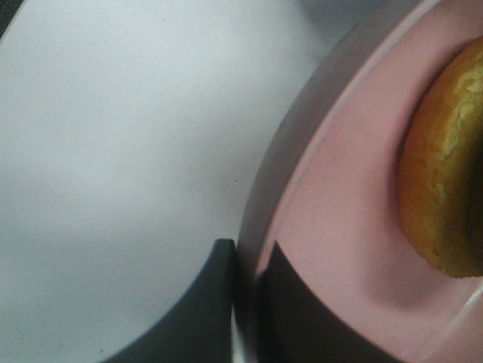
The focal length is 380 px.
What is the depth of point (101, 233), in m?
0.200
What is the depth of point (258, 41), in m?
0.221
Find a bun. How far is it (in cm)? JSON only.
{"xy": [445, 166], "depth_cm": 13.1}
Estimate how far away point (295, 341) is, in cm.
6.6
